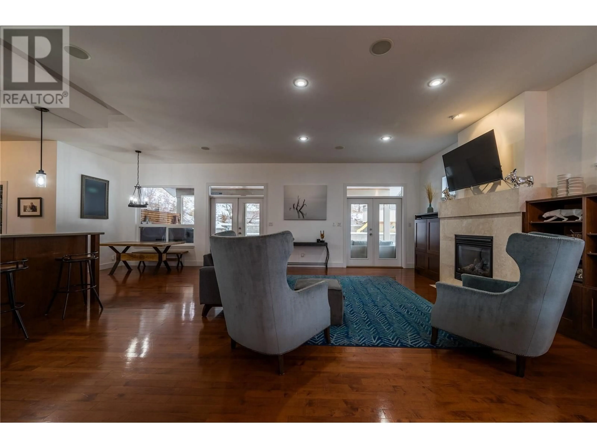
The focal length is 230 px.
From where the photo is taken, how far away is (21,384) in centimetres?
158

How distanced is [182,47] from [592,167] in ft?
14.1

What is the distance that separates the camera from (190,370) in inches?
68.9

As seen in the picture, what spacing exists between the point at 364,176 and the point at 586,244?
439 centimetres

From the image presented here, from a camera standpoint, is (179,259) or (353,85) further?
(179,259)

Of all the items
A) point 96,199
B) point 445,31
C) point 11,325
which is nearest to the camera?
point 445,31

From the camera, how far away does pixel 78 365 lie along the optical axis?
1809 mm

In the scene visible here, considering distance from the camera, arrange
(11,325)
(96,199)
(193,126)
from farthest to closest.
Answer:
(96,199) → (193,126) → (11,325)

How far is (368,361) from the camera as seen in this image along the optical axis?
1888 mm

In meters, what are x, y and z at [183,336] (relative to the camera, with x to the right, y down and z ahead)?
(-1.16, 1.12, 2.31)

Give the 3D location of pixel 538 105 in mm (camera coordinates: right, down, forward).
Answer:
(2997, -1477, 2883)

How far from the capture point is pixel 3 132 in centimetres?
425

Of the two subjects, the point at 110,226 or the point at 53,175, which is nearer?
the point at 53,175

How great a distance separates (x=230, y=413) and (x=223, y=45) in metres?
2.83

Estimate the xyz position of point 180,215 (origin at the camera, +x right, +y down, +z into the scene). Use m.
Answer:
(-3.32, -0.25, 6.50)

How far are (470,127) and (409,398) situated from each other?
416 centimetres

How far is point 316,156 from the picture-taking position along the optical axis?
5668mm

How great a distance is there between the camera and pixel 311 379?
5.40ft

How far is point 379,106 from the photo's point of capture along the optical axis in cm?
324

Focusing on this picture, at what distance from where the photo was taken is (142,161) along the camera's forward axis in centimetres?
613

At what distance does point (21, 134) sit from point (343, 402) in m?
6.85

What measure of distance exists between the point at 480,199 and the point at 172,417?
4.29 metres
